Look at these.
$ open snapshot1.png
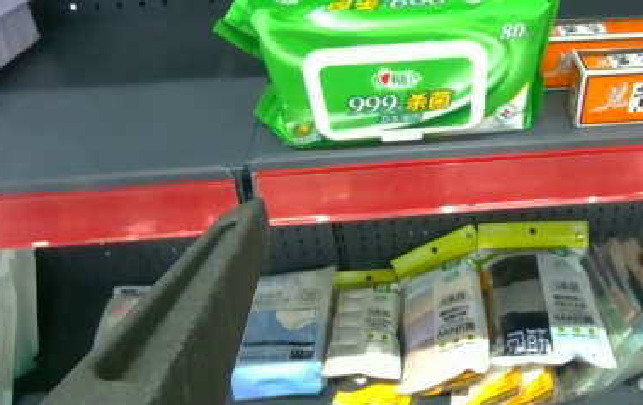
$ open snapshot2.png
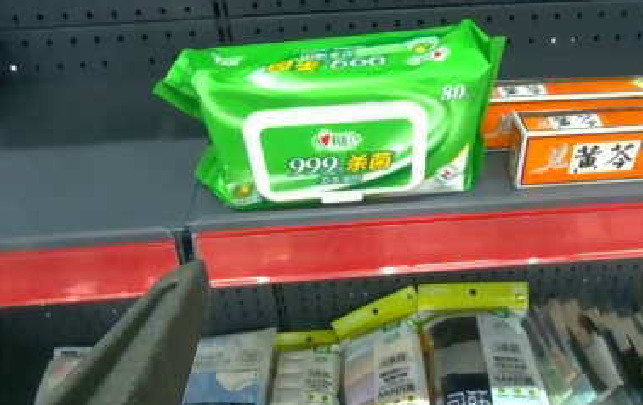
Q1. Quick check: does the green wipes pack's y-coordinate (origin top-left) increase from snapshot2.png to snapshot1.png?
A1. no

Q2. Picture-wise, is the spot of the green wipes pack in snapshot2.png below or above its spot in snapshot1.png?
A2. below

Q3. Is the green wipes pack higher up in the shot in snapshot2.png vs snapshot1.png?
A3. no

